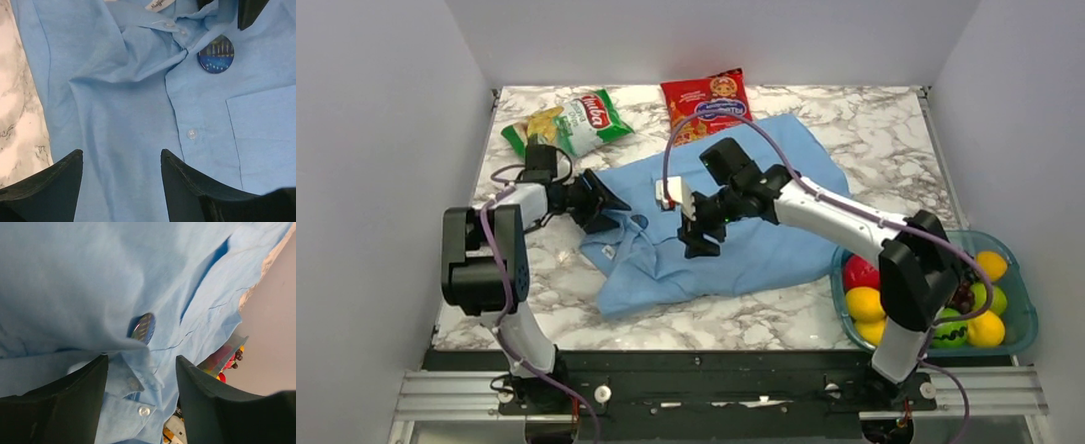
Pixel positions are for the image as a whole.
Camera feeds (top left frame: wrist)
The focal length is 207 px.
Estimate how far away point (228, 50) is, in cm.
23.2
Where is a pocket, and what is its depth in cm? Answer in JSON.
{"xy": [265, 136], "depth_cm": 22.8}
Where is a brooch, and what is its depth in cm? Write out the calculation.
Location: (215, 54)
Edge pixels: (203, 68), (232, 45)
Size in pixels = √((232 - 203)² + (68 - 45)²) = 37 px
Physical size ≈ 4.2 cm
Distance from the camera = focal length · physical size / size in pixels = 207 · 4.2 / 37 = 23.5 cm
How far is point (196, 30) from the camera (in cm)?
21.7
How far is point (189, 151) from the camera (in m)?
0.227
